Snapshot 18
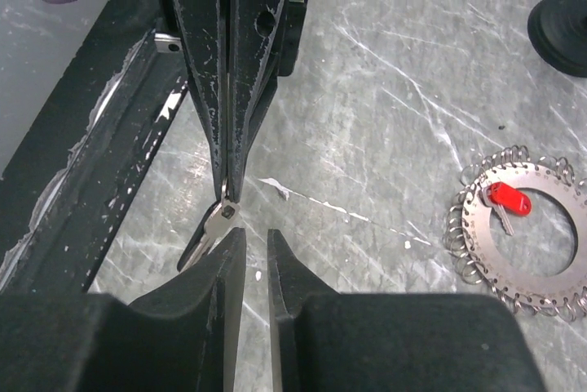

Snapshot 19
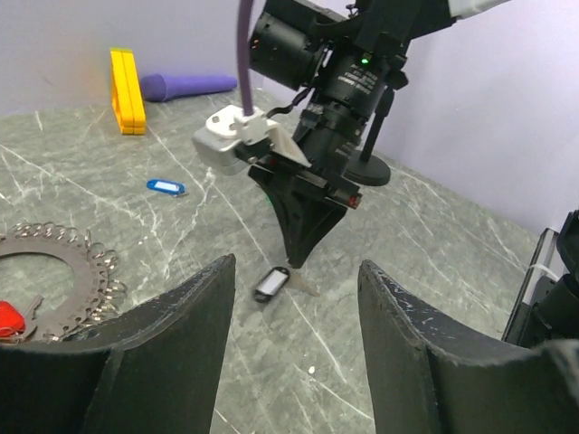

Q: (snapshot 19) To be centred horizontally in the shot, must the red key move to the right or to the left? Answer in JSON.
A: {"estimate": "right"}
